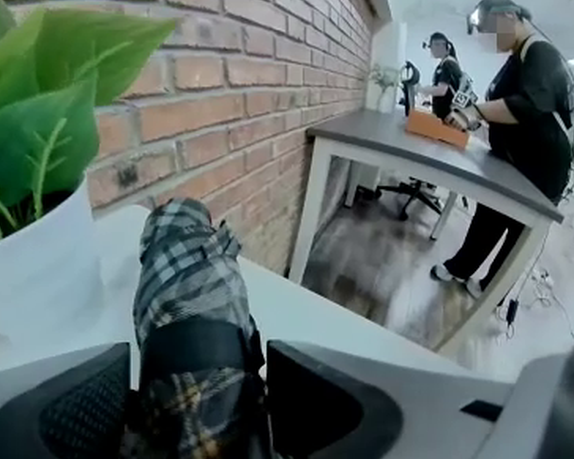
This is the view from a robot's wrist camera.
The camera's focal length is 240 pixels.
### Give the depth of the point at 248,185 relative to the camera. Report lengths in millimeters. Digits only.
553

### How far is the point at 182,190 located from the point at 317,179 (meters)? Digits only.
0.590

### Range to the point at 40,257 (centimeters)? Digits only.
8.0

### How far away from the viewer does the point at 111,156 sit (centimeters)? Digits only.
22.9

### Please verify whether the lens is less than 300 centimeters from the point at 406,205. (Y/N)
Y

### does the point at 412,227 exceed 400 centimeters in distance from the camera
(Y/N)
N

